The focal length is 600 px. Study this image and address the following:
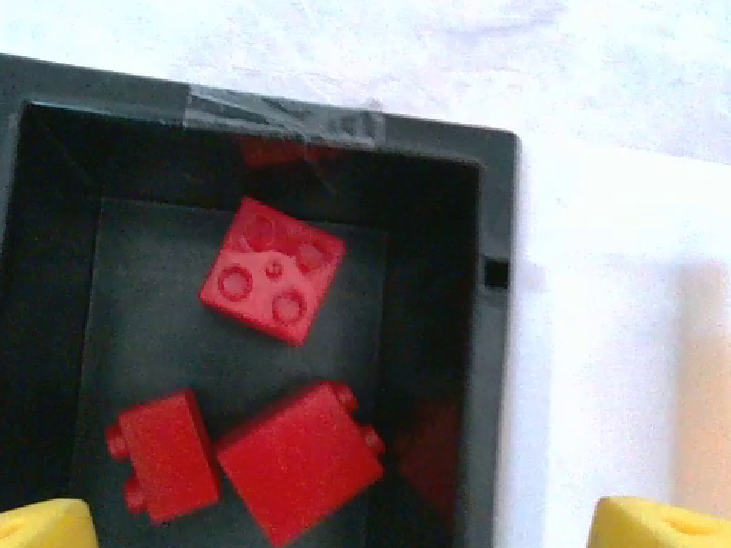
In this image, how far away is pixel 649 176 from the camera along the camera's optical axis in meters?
0.155

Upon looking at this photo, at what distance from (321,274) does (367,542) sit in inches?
3.78

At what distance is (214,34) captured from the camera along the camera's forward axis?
0.212 meters

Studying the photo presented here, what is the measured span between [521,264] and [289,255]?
0.206ft

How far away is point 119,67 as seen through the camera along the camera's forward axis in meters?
0.203

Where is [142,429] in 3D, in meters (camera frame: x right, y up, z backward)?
(-0.061, -0.042, -0.158)

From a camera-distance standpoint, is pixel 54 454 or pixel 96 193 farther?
pixel 96 193

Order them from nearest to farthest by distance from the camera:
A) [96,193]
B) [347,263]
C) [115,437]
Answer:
[115,437] → [96,193] → [347,263]

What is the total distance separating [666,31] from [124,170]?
0.223m

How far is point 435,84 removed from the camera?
22.9 centimetres

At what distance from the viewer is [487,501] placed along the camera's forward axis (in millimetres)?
134

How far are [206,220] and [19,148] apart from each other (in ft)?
0.271

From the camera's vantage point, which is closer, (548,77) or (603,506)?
(603,506)

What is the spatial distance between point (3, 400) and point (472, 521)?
0.349ft

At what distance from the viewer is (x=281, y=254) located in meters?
0.167

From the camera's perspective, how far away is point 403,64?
0.744 ft

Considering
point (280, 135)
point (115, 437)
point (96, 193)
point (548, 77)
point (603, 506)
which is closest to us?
point (603, 506)

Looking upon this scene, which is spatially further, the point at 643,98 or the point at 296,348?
the point at 643,98

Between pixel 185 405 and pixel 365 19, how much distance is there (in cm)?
15.3

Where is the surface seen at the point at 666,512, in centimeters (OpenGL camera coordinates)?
(4.2, -3.3, -8.3)

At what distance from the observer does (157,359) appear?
19.2 cm

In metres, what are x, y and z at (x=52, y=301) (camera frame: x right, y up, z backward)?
(-0.082, -0.007, -0.152)

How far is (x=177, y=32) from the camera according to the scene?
209mm
